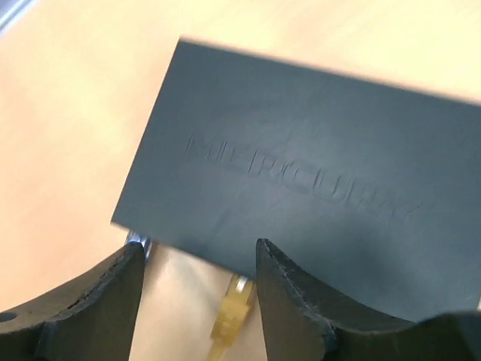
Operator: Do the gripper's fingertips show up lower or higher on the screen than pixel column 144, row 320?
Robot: higher
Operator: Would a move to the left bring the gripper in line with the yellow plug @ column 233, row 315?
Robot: nope
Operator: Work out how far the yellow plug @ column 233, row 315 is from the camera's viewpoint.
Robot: 16.6 cm
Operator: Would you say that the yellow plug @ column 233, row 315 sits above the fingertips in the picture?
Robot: nope
